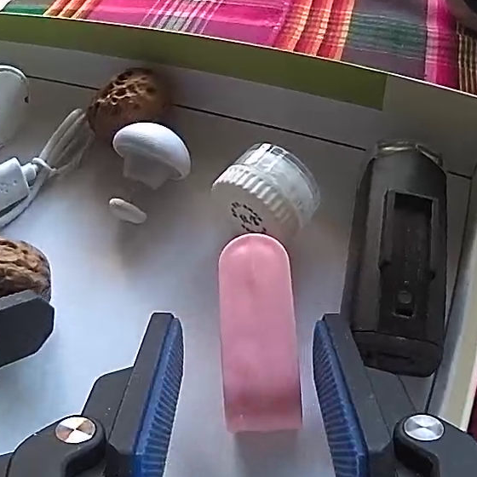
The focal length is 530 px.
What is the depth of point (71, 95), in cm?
20.6
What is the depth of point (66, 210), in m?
0.171
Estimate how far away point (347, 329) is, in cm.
10.9
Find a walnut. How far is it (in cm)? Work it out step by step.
Position in the image: (135, 97)
Endpoints: (87, 118), (166, 85)
Size in the image = sqrt((166 - 87)**2 + (118 - 85)**2) = 86 px
Real size ~ 3.0 cm
Distance from the camera = focal length * real size / size in the image = 530 * 3.0 / 86 = 18.5 cm
